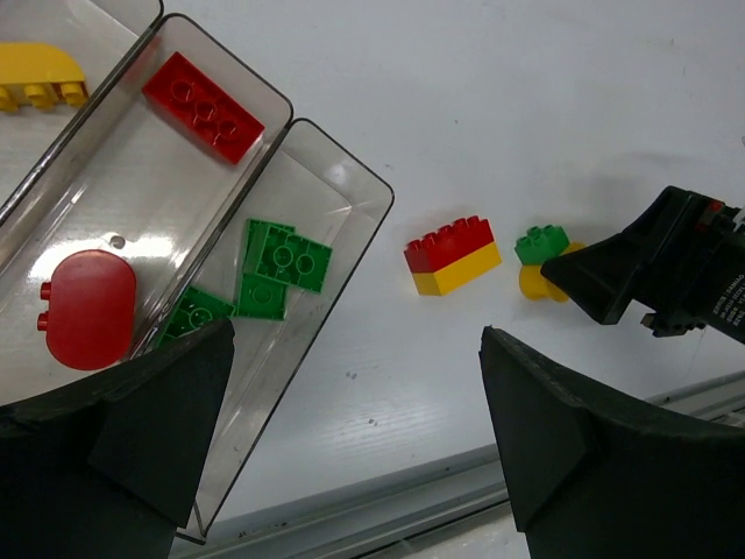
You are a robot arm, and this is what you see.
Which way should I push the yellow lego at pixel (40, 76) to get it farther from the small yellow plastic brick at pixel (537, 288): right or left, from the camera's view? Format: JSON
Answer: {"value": "left"}
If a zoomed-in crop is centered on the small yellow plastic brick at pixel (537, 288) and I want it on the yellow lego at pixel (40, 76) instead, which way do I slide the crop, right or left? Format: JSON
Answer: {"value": "left"}
